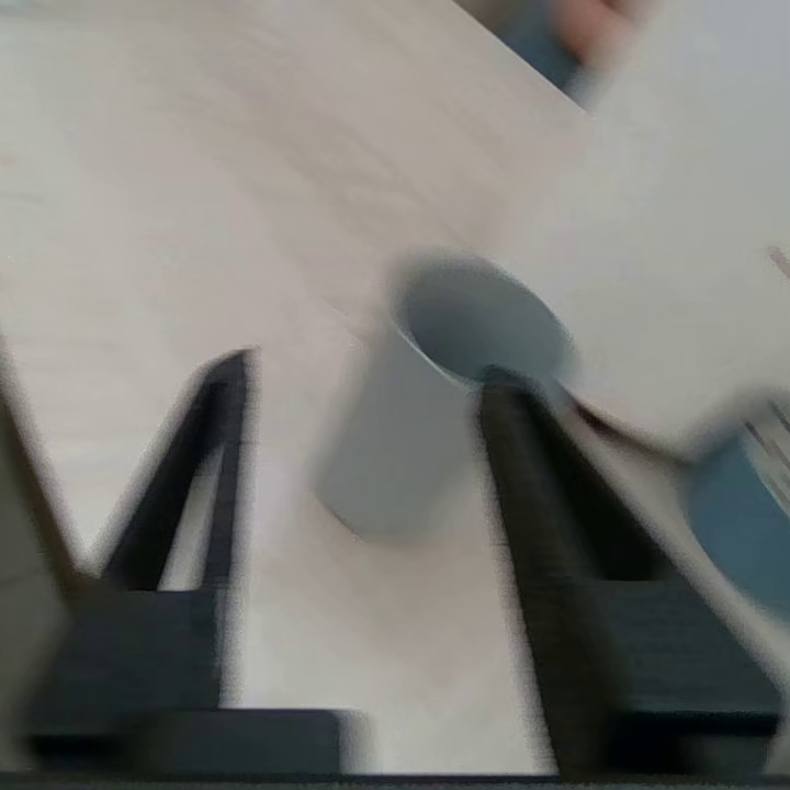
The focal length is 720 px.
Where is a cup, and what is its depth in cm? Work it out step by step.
Location: (470, 325)
Opposite edges: (329, 508), (515, 280)
Size in pixels = √((515 − 329)² + (508 − 280)²) = 294 px
True size ≈ 13.3 cm
Distance from the camera = focal length × true size / size in pixels = 720 × 13.3 / 294 = 32.6 cm
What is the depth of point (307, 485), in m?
0.350
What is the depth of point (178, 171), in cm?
50.2
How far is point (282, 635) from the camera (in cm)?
29.5
